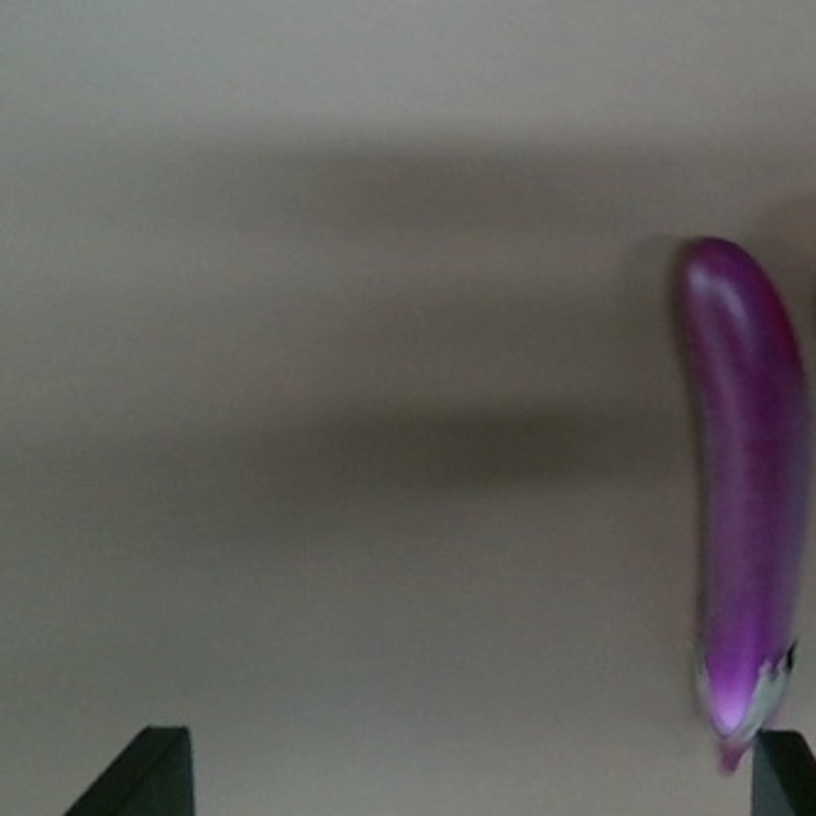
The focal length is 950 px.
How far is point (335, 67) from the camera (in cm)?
31.6
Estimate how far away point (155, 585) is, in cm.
37.3
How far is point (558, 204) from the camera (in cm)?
34.4
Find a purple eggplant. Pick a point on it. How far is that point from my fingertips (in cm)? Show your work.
Where the fingertips would meet: at (476, 750), depth ≈ 16.4 cm
Purple eggplant: at (748, 375), depth ≈ 34.3 cm
Ahead = object depth - fingertip depth = 34.3 - 16.4 = 17.9 cm
Right of the fingertips ≈ 8.8 cm
Down from the fingertips ≈ -6.8 cm
Total distance = √(ahead² + right² + down²) = √(17.9² + 8.8² + (-6.8)²) = 21.1 cm
